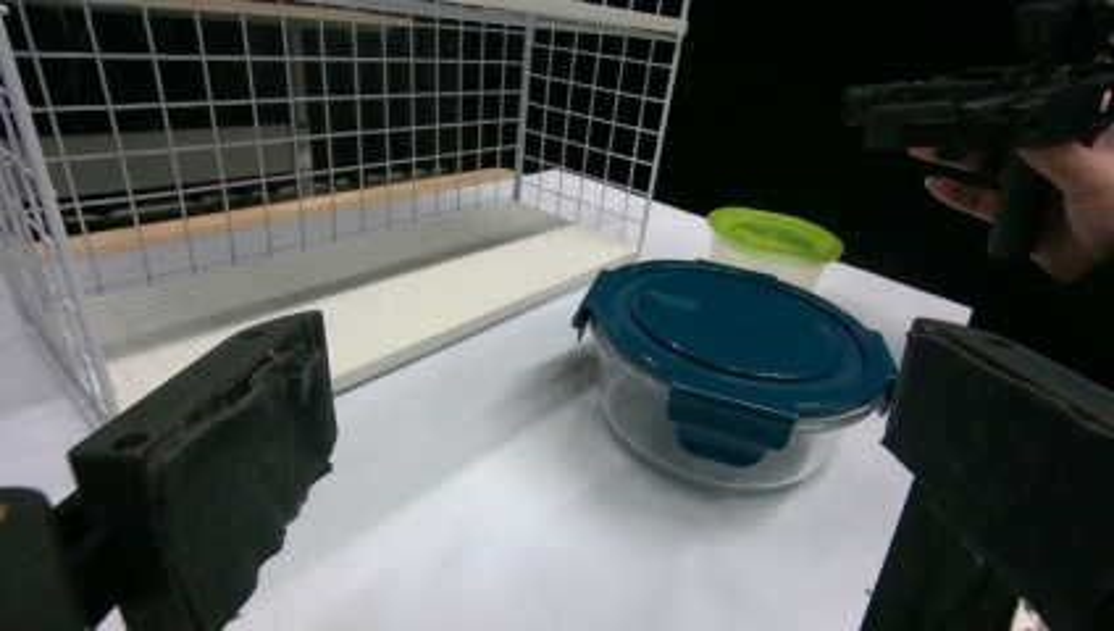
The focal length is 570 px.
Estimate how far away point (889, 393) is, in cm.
25.6
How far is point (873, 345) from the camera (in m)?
0.279
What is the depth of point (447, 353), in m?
0.352
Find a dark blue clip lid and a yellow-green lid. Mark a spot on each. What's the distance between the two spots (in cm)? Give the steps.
Dark blue clip lid: at (734, 366), depth ≈ 24.3 cm
Yellow-green lid: at (773, 243), depth ≈ 43.2 cm
Offset in the image plane ≈ 11.8 cm
Depth offset = 43.2 - 24.3 = 18.9 cm
Distance = √(offset in the image plane² + depth offset²) = √(11.8² + 18.9²) = 22.3 cm
